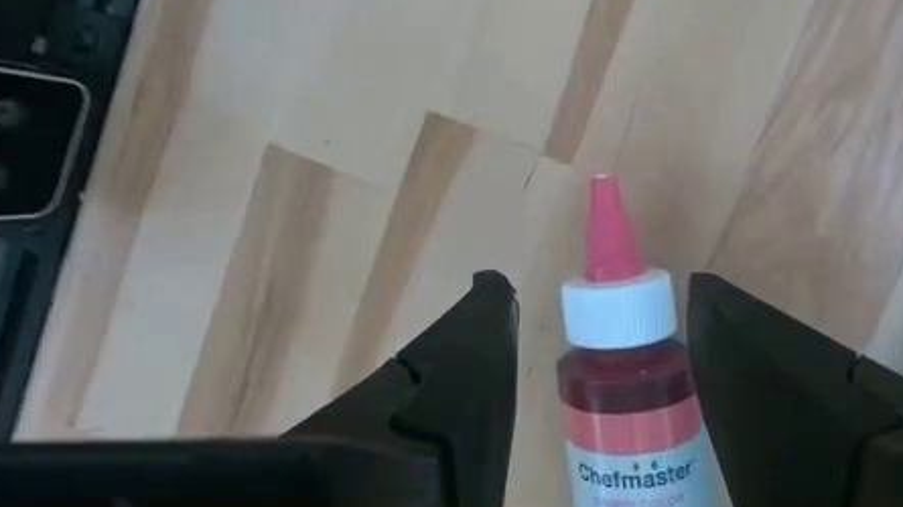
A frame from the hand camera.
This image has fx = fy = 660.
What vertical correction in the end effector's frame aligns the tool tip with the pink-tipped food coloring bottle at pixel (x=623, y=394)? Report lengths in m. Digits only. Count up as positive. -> -0.032
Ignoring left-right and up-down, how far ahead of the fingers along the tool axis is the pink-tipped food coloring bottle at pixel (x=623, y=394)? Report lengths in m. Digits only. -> 0.016
